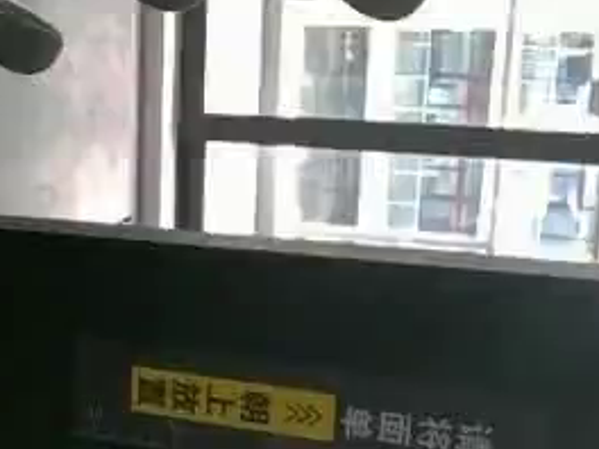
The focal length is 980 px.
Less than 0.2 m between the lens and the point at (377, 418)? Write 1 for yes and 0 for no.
0
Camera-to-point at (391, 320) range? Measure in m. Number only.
0.408
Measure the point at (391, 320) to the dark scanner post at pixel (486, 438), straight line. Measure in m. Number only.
0.061
